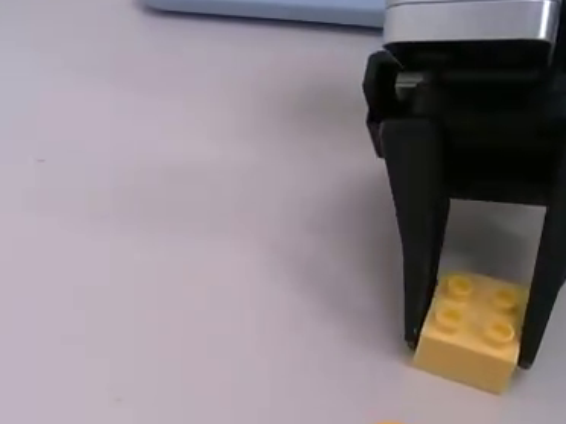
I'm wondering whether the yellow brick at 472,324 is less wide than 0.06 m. Yes
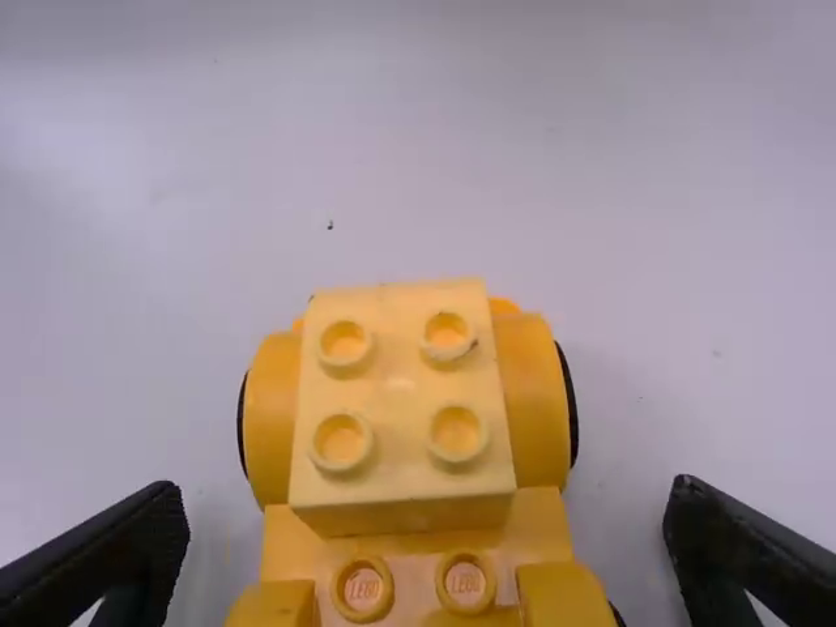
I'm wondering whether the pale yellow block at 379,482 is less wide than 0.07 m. Yes
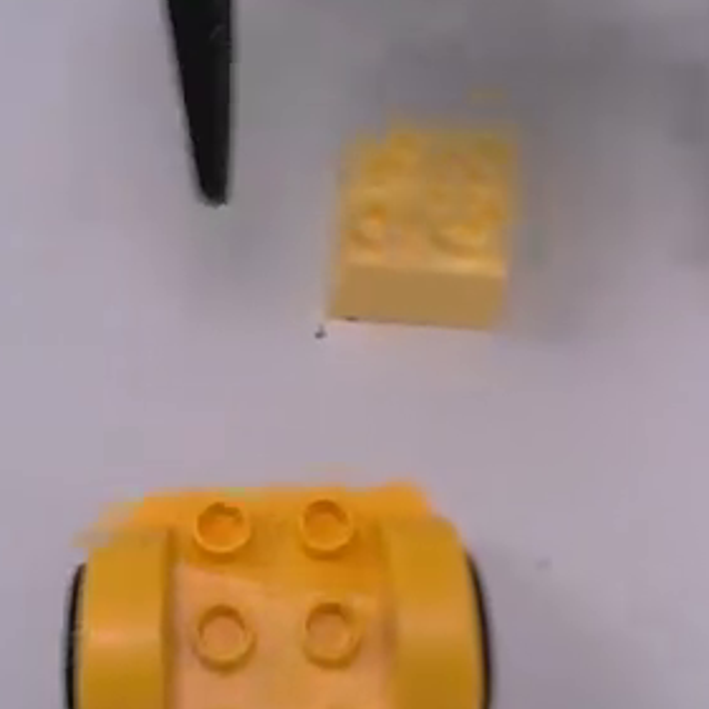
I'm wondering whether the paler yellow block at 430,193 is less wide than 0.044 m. Yes
